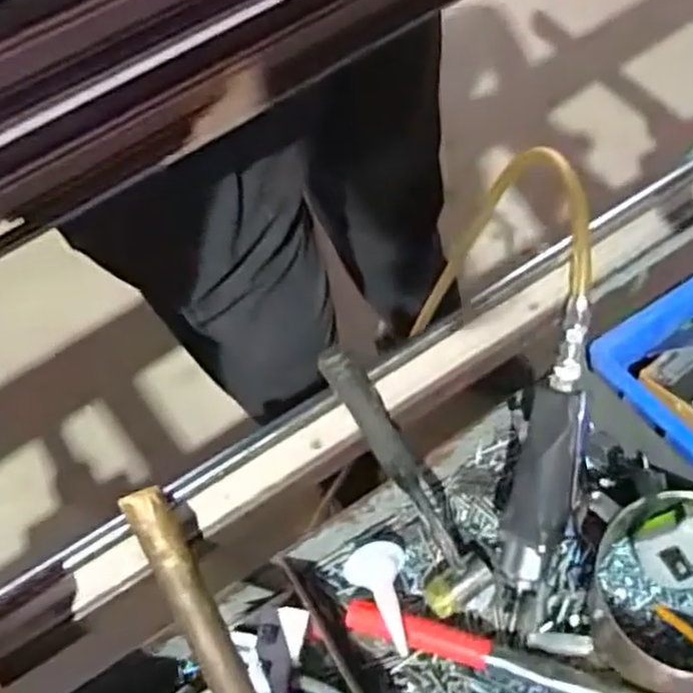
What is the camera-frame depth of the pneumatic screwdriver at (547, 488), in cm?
60.0
